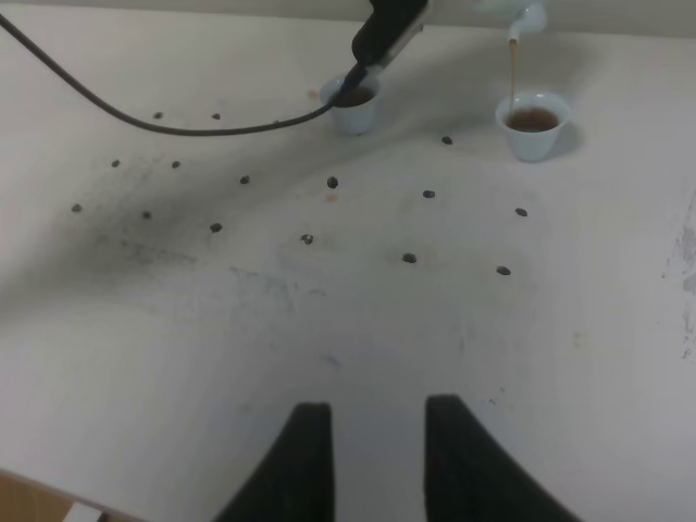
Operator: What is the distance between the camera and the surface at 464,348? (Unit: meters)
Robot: Roughly 0.459 m
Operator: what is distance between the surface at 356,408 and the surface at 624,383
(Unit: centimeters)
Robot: Roughly 17.3 cm
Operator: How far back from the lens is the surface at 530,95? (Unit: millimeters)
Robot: Roughly 589 mm
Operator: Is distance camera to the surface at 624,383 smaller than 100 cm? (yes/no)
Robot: Yes
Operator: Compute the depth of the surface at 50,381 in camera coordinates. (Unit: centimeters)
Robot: Roughly 48.1 cm
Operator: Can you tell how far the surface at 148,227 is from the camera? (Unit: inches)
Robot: Roughly 22.9 in
